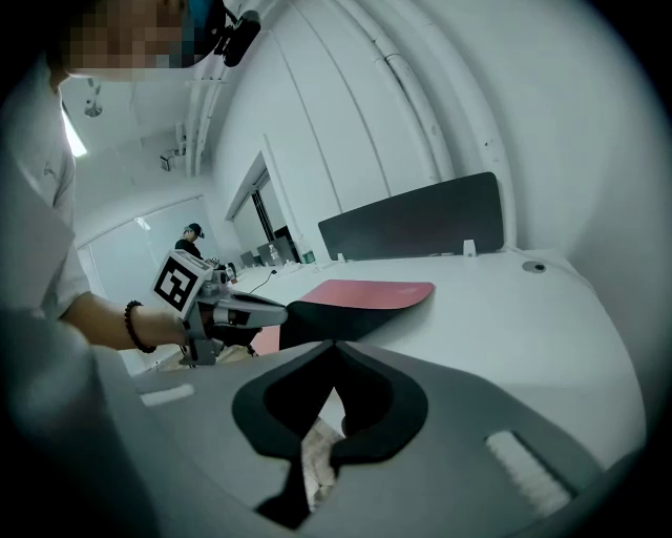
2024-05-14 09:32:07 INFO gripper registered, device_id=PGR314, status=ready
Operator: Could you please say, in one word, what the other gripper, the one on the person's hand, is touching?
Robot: Mat
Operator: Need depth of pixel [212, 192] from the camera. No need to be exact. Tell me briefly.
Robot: Relative to the camera, pixel [212, 192] sits at a depth of 237 centimetres.
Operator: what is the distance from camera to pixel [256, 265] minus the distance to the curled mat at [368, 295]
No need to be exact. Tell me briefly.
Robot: Relative to the curled mat at [368, 295], pixel [256, 265] is further back by 162 centimetres.
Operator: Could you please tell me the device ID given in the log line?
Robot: The device ID in the log line is PGR314.
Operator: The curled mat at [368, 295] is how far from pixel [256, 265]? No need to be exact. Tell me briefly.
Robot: The 3D distance between pixel [256, 265] and the curled mat at [368, 295] comes to 202 centimetres.
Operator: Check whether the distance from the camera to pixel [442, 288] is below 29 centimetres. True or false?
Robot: false
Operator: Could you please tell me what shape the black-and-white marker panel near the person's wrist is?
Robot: Square
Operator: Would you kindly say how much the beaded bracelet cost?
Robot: I can't tell from the photo.
